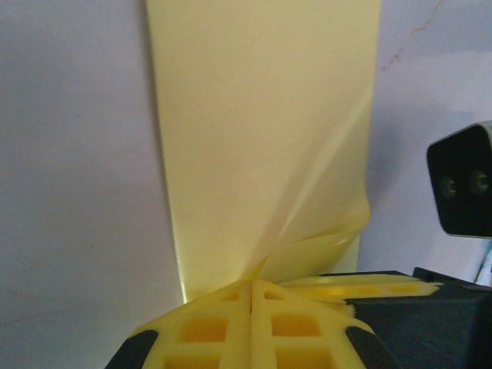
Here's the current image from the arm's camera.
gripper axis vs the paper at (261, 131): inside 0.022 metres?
No.
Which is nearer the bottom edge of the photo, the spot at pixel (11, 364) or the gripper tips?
The spot at pixel (11, 364).
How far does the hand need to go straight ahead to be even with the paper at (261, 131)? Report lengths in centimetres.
2.4 centimetres.
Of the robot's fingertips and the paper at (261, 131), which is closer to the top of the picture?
The paper at (261, 131).
